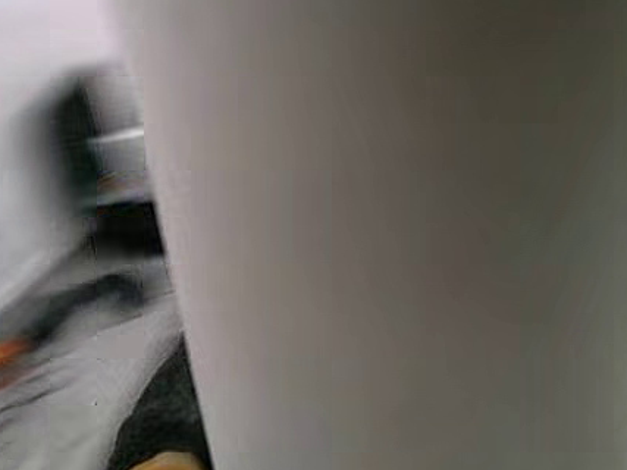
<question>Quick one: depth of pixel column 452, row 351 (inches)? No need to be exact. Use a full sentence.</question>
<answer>The depth of pixel column 452, row 351 is 2 in.</answer>
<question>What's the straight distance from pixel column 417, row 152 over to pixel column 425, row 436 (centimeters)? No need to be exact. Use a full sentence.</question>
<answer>A string stretched from pixel column 417, row 152 to pixel column 425, row 436 would measure 3 cm.</answer>
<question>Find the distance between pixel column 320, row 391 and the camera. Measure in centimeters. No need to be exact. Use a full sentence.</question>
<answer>The z-distance from the camera to pixel column 320, row 391 is 6 cm.</answer>
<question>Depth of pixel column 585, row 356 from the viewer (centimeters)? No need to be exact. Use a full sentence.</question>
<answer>Pixel column 585, row 356 appears at a camera distance of 5 cm.</answer>
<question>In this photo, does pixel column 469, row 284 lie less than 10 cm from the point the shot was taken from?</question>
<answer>yes</answer>
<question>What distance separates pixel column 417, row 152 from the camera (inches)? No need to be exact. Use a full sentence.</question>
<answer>In this image, the depth of pixel column 417, row 152 is roughly 2 in.</answer>
